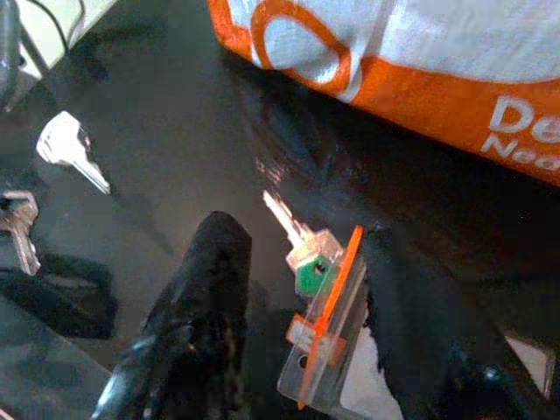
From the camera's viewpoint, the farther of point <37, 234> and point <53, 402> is point <37, 234>.
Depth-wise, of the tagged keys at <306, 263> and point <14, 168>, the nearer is the tagged keys at <306, 263>.
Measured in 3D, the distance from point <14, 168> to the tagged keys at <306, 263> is 15.8 centimetres.
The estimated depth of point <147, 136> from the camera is 18.6 centimetres.
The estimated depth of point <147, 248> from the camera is 16.3 centimetres.
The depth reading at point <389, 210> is 16.7 centimetres.
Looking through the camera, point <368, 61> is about 14.5 centimetres away.
